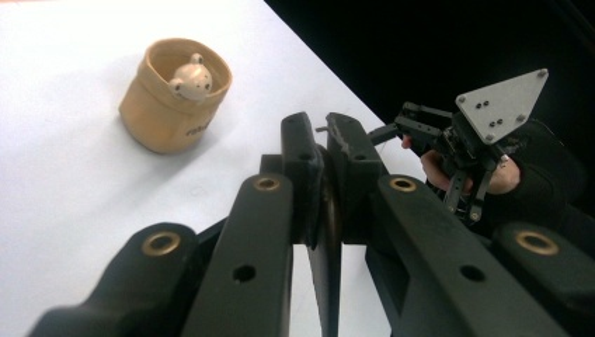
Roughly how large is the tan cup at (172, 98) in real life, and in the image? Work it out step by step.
Real span: about 10.8 cm
Edges: (148, 148), (200, 44)
Span in the image = sqrt((200 - 148)^2 + (148 - 44)^2) = 116 px
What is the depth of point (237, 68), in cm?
42.9
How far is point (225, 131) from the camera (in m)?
0.35
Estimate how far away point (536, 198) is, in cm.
38.2
